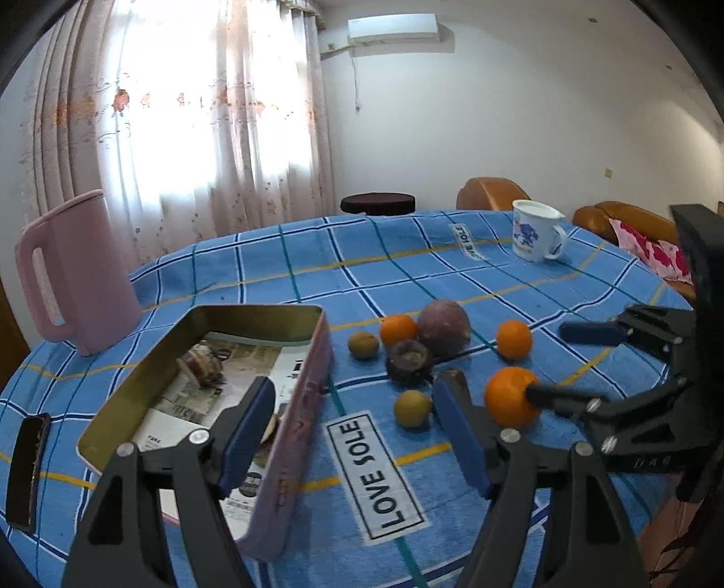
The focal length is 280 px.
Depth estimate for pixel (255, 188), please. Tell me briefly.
The camera is separated from pixel (255, 188) by 1.44 metres.
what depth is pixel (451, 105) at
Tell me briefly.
In camera coordinates, pixel (451, 105) has a depth of 1.85 metres.
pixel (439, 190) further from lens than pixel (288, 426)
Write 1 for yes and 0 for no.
1
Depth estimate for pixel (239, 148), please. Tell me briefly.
By my estimate, pixel (239, 148) is 1.21 metres from the camera.
